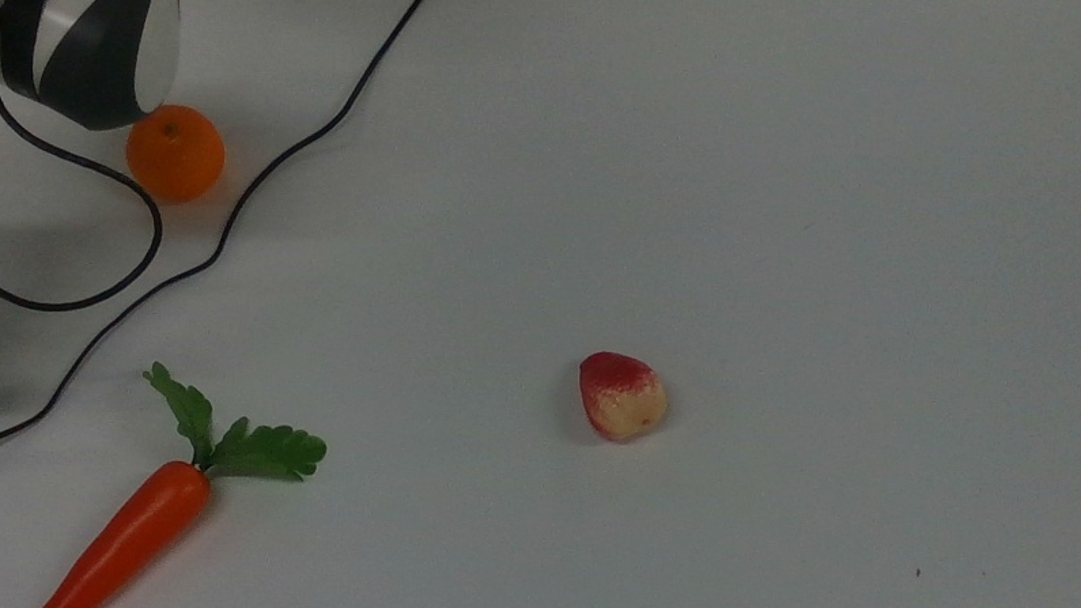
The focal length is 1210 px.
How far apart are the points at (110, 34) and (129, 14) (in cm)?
1.8
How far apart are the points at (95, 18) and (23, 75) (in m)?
0.062
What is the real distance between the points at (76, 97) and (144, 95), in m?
0.040
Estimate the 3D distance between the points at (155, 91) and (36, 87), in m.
0.071
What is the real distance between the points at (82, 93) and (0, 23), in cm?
5.9
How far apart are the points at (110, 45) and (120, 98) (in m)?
0.035
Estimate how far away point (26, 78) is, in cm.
73.9
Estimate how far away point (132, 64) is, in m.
0.731
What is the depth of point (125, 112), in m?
0.756
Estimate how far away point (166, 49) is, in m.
0.750
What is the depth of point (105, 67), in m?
0.722
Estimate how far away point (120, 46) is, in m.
0.722
